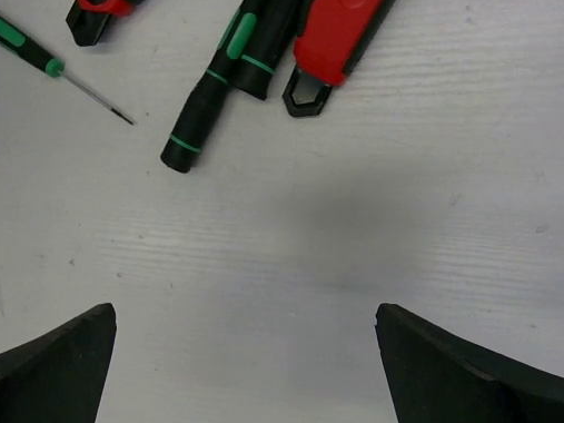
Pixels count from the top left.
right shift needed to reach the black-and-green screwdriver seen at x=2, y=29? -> no
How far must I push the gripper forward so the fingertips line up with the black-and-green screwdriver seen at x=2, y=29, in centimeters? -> Approx. 15.0 centimeters.
